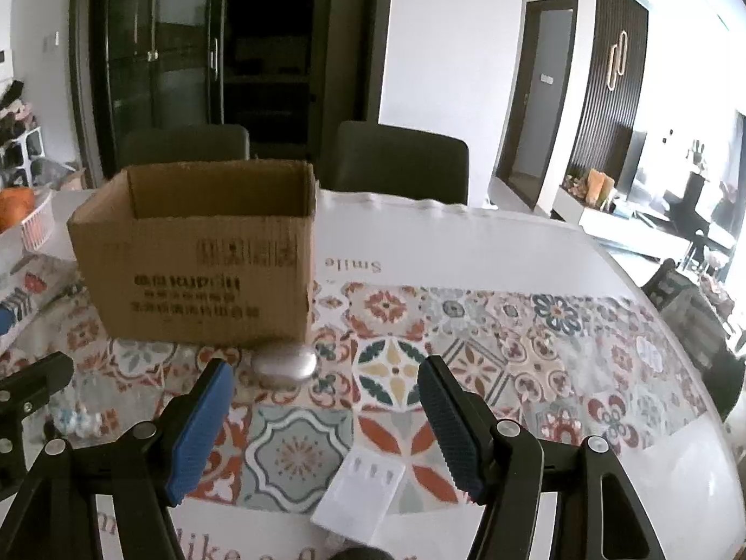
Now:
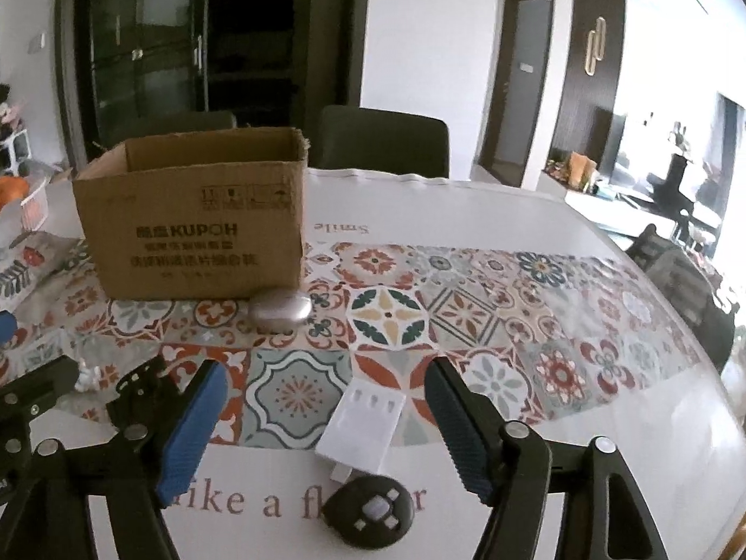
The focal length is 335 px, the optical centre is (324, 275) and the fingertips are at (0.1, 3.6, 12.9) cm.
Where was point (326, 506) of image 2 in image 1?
out of view
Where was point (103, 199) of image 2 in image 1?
[99, 244]
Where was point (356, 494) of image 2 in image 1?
out of view
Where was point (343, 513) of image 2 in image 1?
out of view
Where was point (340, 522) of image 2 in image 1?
out of view
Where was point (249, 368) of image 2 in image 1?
[249, 426]
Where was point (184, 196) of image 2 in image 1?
[183, 248]
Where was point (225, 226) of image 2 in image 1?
[226, 280]
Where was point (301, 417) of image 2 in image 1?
[300, 480]
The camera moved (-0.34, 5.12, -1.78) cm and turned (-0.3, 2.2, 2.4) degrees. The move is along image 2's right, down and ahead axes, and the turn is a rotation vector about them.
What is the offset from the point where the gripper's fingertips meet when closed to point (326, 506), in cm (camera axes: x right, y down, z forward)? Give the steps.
Same point in image 1: out of view, so can't triangulate
Depth by eye ≈ 17.6 cm
Right of the camera ≈ 0.1 cm
Down from the camera ≈ 14.6 cm
Offset = (right, down, depth) − fingertips = (0.1, 14.6, 17.6) − (0.1, 3.6, 12.9) = (0.0, 11.0, 4.7) cm
Between the fingers? no
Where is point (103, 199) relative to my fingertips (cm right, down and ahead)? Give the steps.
Same point in image 1: (99, 244)
Lens distortion: too large to triangulate
Depth by eye ≈ 26.0 cm
Right of the camera ≈ -20.9 cm
Down from the camera ≈ -7.1 cm
Offset = (right, down, depth) − fingertips = (-20.9, -7.1, 26.0) − (0.1, 3.6, 12.9) = (-21.0, -10.7, 13.1) cm
Between the fingers? no
